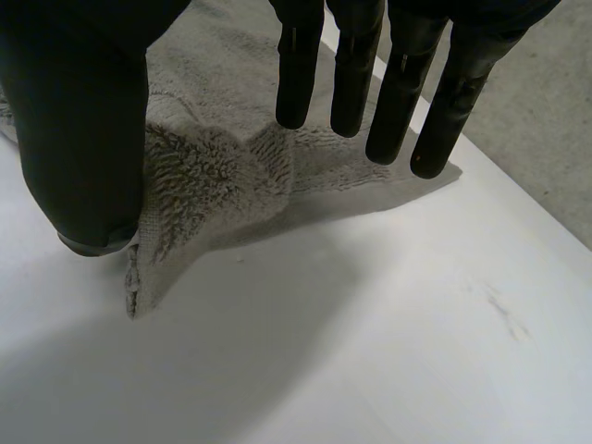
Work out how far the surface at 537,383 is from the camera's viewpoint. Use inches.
8.7 inches

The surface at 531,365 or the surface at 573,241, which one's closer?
the surface at 531,365

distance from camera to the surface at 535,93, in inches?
20.8 inches

